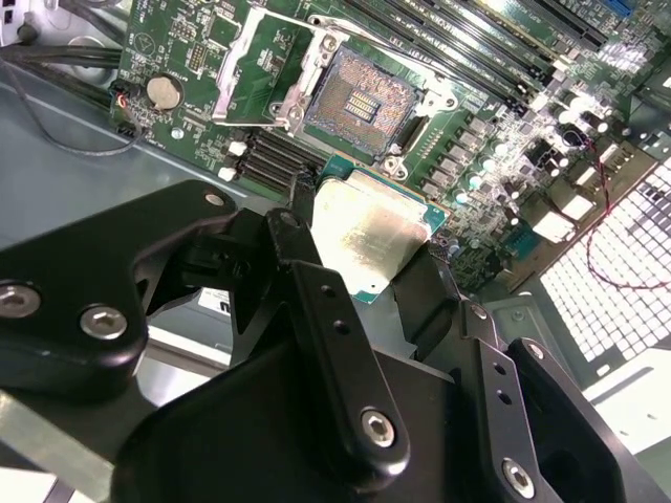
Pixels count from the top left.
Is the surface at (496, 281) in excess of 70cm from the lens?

no

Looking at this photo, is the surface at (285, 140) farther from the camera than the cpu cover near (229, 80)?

yes

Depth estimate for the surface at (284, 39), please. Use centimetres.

24.0cm

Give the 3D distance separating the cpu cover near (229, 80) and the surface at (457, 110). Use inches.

5.6in

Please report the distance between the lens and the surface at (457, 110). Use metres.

0.261m

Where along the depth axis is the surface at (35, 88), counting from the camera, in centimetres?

26.1cm

